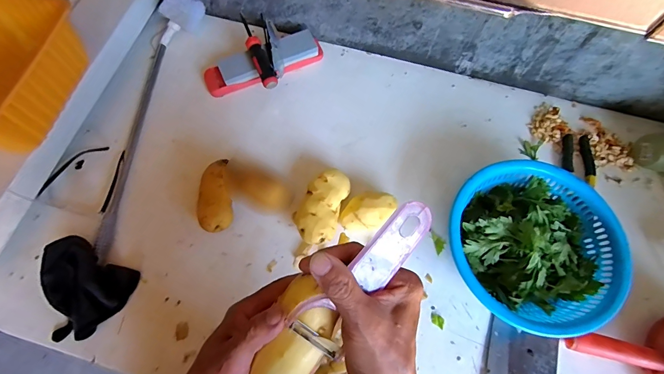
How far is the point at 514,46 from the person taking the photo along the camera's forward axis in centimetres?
62.4

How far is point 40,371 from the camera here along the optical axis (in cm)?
121.1

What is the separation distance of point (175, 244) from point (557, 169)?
2.112 ft

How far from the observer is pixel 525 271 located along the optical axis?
52.4 centimetres

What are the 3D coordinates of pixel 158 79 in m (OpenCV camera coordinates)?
(-0.350, -0.217, 0.692)

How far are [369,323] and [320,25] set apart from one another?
2.057 feet

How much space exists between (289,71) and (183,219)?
1.159 feet

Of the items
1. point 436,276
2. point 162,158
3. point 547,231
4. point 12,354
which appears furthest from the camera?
point 12,354

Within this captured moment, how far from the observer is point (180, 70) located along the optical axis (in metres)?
0.699

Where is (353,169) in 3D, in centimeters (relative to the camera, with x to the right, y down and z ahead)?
(4.1, -3.2, 63.7)

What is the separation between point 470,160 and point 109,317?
67.5 cm

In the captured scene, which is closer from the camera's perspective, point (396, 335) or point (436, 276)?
point (396, 335)

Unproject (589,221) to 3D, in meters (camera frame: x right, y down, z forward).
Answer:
(0.418, 0.056, 0.556)

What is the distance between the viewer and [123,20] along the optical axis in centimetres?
66.3

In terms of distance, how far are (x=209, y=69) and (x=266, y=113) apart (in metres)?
0.150

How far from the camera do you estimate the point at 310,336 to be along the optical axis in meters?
0.273

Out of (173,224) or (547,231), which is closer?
(547,231)

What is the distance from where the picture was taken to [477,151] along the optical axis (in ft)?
2.166

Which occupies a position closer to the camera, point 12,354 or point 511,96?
point 511,96

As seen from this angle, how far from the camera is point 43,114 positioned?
0.538m

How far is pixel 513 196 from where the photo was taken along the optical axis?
57.0 cm

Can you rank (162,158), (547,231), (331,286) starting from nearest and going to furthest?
(331,286) → (547,231) → (162,158)

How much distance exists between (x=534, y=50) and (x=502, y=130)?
15.0cm
